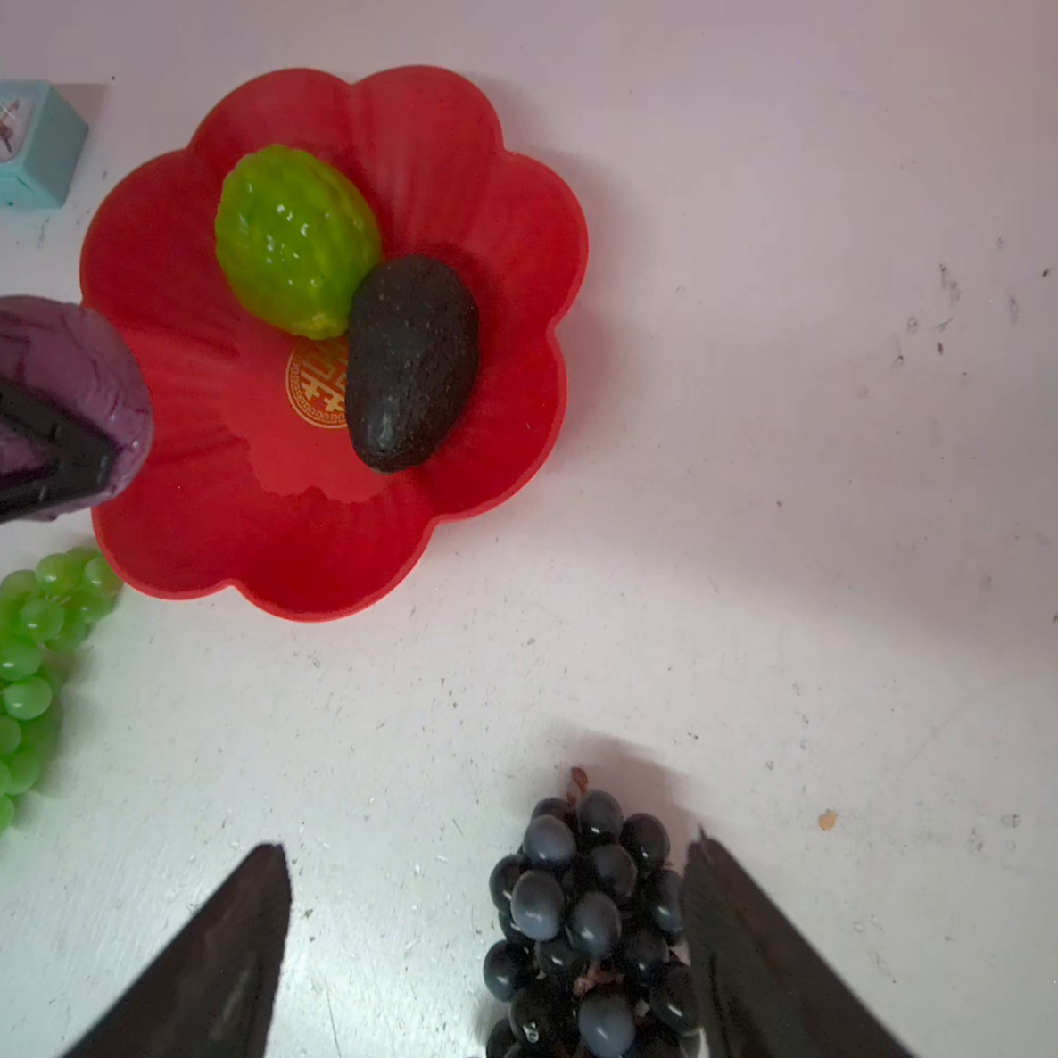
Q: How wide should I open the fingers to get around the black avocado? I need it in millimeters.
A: 56 mm
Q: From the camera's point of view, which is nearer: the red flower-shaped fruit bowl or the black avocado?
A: the black avocado
